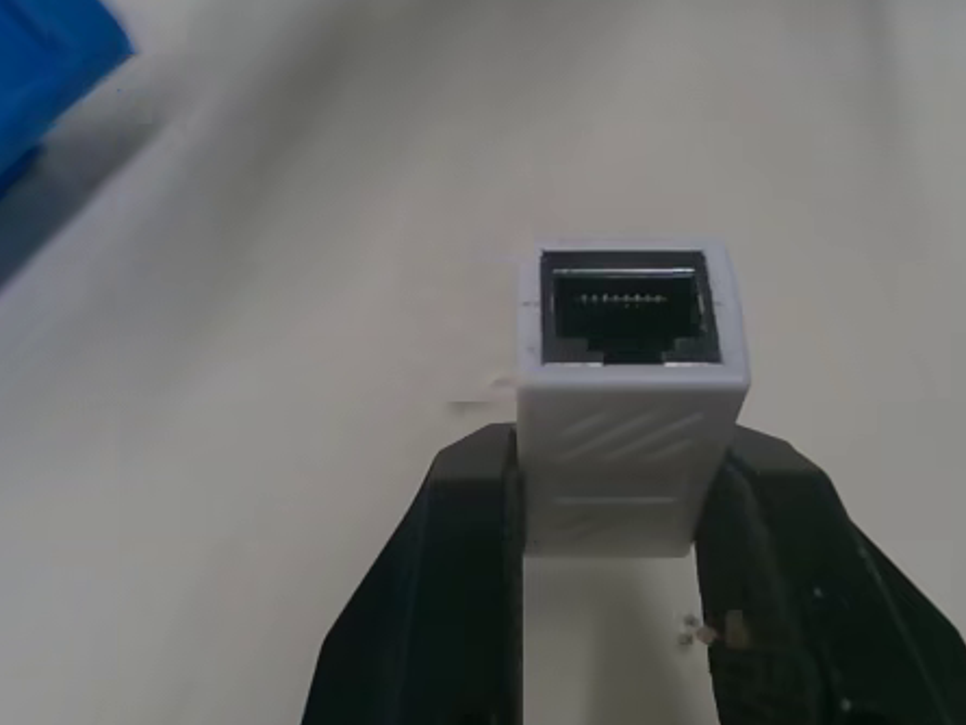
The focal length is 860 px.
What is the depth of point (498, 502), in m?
0.075
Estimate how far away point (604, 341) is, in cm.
8.1
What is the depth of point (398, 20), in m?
0.235
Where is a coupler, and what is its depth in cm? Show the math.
Pixel: (630, 402)
Opposite edges: (517, 398), (743, 398)
Span in the image = 743 - 517 = 226 px
Actual span ~ 2.0 cm
Distance = focal length * actual span / span in the image = 860 * 2.0 / 226 = 7.6 cm
